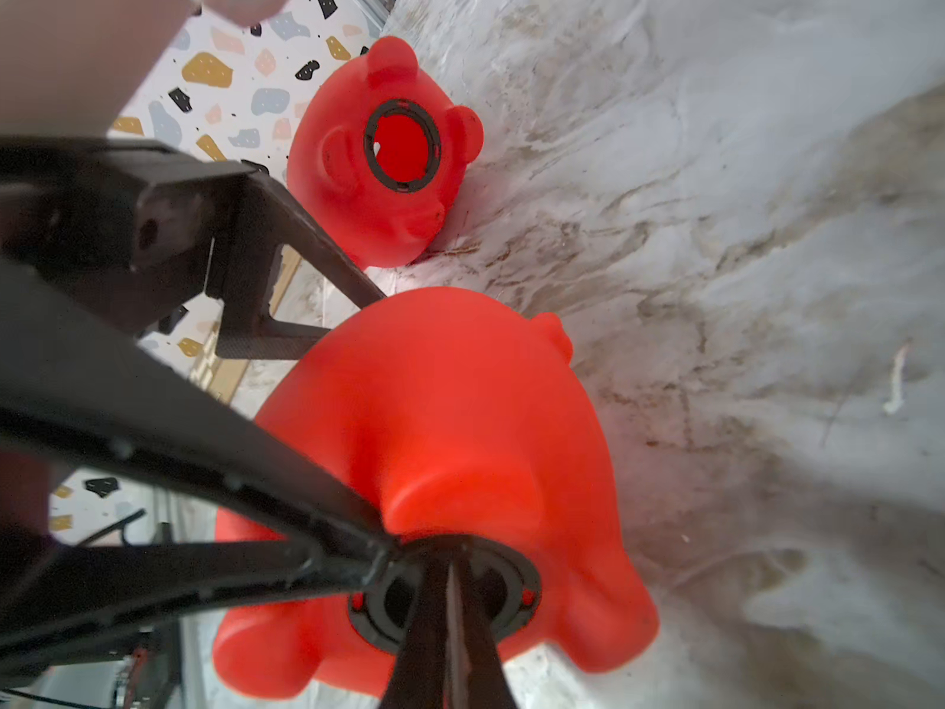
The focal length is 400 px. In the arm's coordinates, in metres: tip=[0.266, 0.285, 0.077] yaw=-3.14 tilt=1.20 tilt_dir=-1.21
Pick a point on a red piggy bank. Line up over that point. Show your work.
Red piggy bank: at (385, 143)
Spot straight below the gripper: (448, 578)
Error right in the image ≈ -0.037 m
Error up in the image ≈ 0.202 m
Image right, in the arm's axes = (cos(yaw), sin(yaw)) = (cos(-3.14), sin(-3.14)) = (-1.000, -0.002)
Image up, in the arm's axes = (-sin(yaw), cos(yaw)) = (0.002, -1.000)
Move = error right · image right + error up · image up = -0.037 · (-1.000, -0.002) + 0.202 · (0.002, -1.000) = (0.037, -0.202) m
Target = tip + move = (0.266, 0.285) + (0.037, -0.202) = (0.303, 0.083) m
Distance to move = √(0.037² + (-0.202)²) = 0.205 m
Lined up before the move (within 0.02 m)? 0.205 ≥ 0.02, so no
